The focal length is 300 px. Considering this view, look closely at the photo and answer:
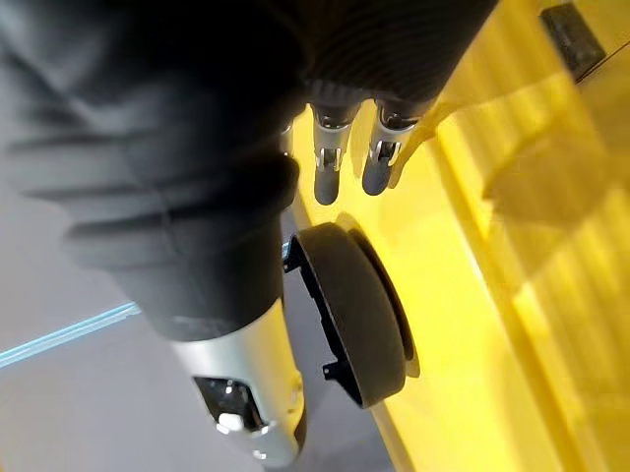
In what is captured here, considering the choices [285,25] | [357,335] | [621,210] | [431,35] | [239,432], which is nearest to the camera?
[285,25]

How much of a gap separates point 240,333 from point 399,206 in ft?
0.544

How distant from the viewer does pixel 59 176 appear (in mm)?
47

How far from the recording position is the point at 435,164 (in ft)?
0.560

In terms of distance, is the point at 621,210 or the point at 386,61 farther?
the point at 621,210

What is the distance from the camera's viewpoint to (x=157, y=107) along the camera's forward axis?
0.141ft

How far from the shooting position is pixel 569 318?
15.8 cm

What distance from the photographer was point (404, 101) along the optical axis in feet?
0.321

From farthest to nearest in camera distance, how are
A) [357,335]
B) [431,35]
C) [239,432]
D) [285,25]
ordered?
1. [357,335]
2. [239,432]
3. [431,35]
4. [285,25]

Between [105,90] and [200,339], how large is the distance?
0.061m

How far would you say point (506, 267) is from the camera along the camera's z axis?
0.167 m

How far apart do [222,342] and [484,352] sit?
0.181 meters

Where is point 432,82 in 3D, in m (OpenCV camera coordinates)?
(0.036, -0.048, 0.085)

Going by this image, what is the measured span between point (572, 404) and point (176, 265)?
21.6 cm

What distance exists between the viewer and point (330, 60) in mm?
72

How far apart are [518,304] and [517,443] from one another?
0.333 ft

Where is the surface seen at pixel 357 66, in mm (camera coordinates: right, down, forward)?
(13, -46, 75)

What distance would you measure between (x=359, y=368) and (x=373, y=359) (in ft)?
0.046

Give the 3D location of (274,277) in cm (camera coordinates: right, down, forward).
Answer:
(-0.9, 0.8, 7.9)

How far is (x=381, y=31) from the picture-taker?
67 millimetres

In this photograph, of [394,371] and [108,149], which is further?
[394,371]

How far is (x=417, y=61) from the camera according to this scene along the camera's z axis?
0.251 ft

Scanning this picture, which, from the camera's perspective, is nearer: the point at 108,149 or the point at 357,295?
the point at 108,149
